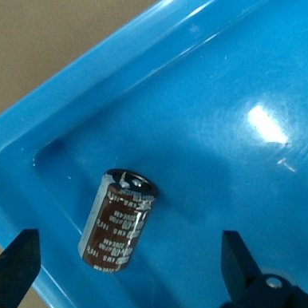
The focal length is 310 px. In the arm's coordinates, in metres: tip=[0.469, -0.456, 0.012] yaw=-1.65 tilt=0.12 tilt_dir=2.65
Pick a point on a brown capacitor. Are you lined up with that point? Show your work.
Brown capacitor: pixel (118, 221)
Going straight down, the gripper lands at: (130, 247)
Gap right in the picture ≈ -0.005 m
Gap up in the picture ≈ 0.021 m
Picture right, in the arm's axes = (cos(yaw), sin(yaw)) = (cos(-1.65), sin(-1.65)) = (-0.079, -0.997)
Picture up, in the arm's axes = (-sin(yaw), cos(yaw)) = (0.997, -0.079)
Move = gap right * picture right + gap up * picture up = -0.005 * (-0.079, -0.997) + 0.021 * (0.997, -0.079) = (0.021, 0.003) m
New position = tip + move = (0.469, -0.456) + (0.021, 0.003) = (0.490, -0.453) m
Distance to move = sqrt(0.021^2 + 0.003^2) = 0.021 m
Lined up (within 0.02 m)? 0.021 >= 0.02, so no
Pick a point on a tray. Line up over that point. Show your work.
Tray: pixel (132, 56)
Going straight down, the gripper lands at: (130, 247)
Gap right in the picture ≈ 0.005 m
Gap up in the picture ≈ 0.098 m
Picture right, in the arm's axes = (cos(yaw), sin(yaw)) = (cos(-1.65), sin(-1.65)) = (-0.079, -0.997)
Picture up, in the arm's axes = (-sin(yaw), cos(yaw)) = (0.997, -0.079)
Move = gap right * picture right + gap up * picture up = 0.005 * (-0.079, -0.997) + 0.098 * (0.997, -0.079) = (0.097, -0.013) m
New position = tip + move = (0.469, -0.456) + (0.097, -0.013) = (0.566, -0.469) m
Distance to move = sqrt(0.097^2 + (-0.013)^2) = 0.098 m
Lined up before moving (within 0.02 m)? 0.098 >= 0.02, so no
